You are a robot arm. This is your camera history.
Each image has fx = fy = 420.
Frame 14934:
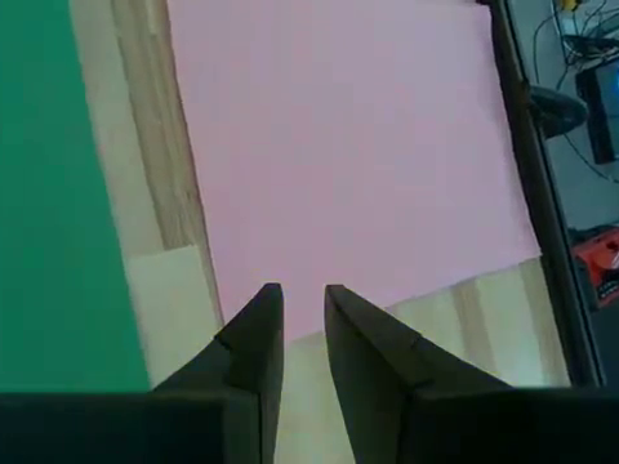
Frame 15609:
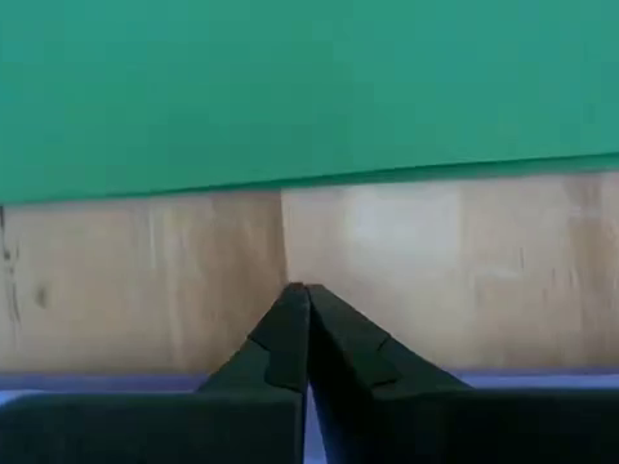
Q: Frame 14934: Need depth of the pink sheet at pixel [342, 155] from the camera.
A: 289 mm
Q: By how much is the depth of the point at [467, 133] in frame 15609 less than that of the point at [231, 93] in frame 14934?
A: 151 mm
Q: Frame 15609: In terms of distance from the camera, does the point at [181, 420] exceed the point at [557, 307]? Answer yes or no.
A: no
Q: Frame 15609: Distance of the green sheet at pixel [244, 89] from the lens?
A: 94 mm
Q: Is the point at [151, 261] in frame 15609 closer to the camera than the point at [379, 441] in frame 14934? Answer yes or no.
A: no
